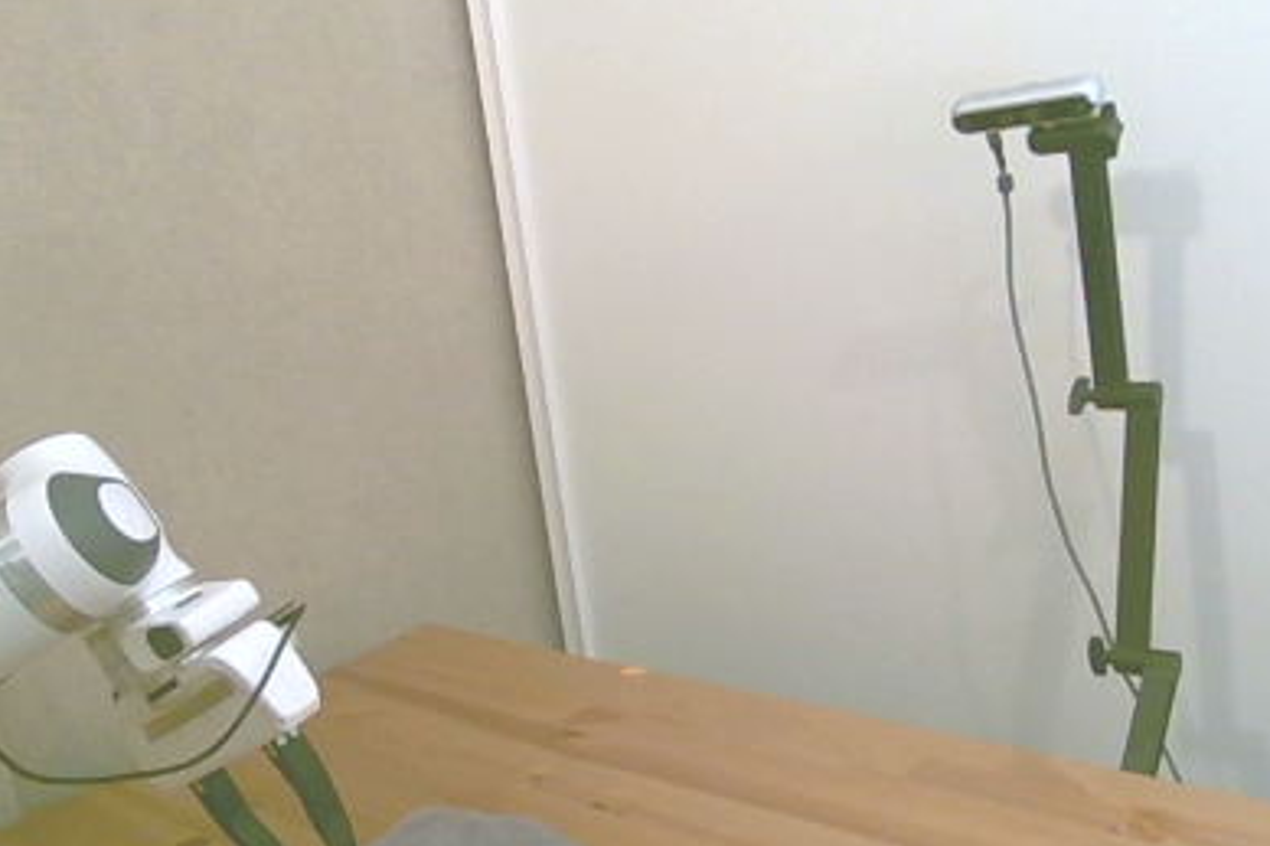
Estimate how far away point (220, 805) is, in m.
0.944
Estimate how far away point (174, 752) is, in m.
0.934
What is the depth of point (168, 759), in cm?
94.3
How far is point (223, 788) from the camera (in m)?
0.946
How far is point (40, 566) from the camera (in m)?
0.777
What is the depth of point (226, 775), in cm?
95.1
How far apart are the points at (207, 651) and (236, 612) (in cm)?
3.3
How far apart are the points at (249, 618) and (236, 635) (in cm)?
2.2
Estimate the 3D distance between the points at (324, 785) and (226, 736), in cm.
7.5
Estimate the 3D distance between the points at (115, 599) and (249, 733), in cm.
13.1
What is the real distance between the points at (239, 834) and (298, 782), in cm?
10.4
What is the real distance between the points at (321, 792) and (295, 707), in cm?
7.7
